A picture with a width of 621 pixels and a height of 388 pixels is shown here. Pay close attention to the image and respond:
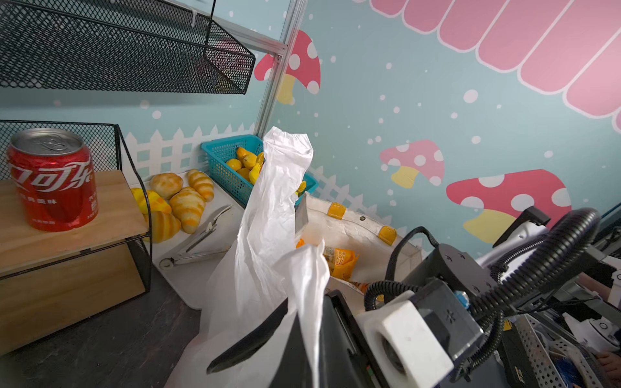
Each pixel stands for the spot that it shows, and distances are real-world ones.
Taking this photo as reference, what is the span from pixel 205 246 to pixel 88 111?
0.345 metres

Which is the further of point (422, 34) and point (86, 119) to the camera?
point (422, 34)

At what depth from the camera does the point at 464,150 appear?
61.1cm

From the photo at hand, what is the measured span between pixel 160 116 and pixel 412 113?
68.8 centimetres

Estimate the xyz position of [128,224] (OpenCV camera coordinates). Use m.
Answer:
(-0.287, 0.053, 0.335)

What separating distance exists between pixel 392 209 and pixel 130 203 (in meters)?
0.698

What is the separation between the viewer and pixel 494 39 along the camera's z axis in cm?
52.2

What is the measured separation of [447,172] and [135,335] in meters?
0.802

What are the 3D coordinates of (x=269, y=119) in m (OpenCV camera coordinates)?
(-0.181, -0.259, 0.878)

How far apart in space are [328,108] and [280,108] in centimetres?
20.3

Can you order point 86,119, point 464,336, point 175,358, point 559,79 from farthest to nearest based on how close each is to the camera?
point 559,79
point 86,119
point 175,358
point 464,336

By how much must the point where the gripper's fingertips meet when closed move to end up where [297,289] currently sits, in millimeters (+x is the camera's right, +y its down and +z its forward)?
(-6, -12, -6)

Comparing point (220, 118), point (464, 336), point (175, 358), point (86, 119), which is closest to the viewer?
point (464, 336)

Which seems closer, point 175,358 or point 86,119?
point 175,358

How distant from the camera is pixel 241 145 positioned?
2.749 feet

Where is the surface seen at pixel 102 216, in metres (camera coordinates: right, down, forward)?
(-0.319, 0.041, 0.326)

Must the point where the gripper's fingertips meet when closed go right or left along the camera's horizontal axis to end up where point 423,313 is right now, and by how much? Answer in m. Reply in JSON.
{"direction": "right", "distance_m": 0.052}

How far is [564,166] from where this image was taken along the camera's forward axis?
527 millimetres

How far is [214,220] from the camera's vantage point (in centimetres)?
58.5

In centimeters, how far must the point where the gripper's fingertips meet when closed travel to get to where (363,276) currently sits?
52.6

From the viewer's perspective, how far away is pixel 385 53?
63.3 cm

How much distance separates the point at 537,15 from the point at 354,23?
16.69 inches

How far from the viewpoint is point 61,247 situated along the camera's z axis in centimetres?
27.8

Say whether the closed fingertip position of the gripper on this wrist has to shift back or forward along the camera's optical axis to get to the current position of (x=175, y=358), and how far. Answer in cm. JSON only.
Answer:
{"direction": "forward", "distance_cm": 27.7}

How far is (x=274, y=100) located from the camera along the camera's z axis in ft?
2.768

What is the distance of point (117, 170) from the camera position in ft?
1.314

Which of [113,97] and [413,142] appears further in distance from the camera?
[413,142]
